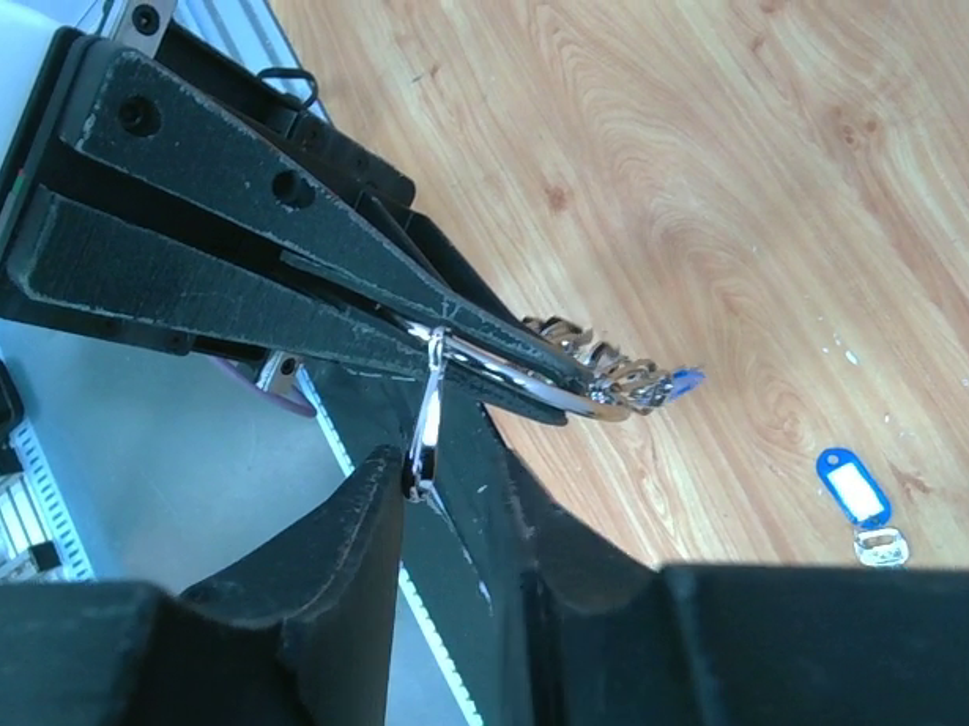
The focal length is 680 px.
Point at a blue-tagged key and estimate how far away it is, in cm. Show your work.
Position in the image: (865, 504)
Endpoints: (827, 449), (879, 526)
Apparent span = √((879 - 827)² + (526 - 449)²) = 93 px
Real span ≈ 5.0 cm
Depth = focal length × real span / apparent span = 680 × 5.0 / 93 = 36.6 cm
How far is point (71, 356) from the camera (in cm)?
67.1
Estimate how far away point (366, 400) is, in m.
0.516
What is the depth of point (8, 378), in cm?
71.0
